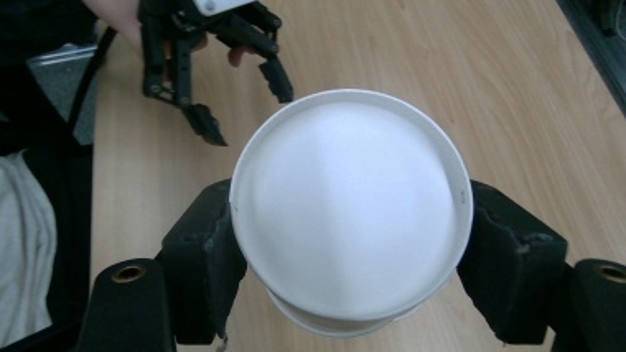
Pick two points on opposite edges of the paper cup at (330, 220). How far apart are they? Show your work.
Real span ≈ 5.5 cm
Edges: (256, 271), (449, 140)
Span in the image = √((449 − 256)² + (271 − 140)²) = 233 px
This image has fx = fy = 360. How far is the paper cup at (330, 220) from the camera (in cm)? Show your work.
Depth = focal length × real span / span in the image = 360 × 5.5 / 233 = 8.5 cm
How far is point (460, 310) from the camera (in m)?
0.34
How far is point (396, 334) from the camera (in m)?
0.33
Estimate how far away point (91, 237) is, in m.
0.38
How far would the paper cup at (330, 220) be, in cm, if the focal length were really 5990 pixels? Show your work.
Depth = focal length × real span / span in the image = 5990 × 5.5 / 233 = 141.4 cm
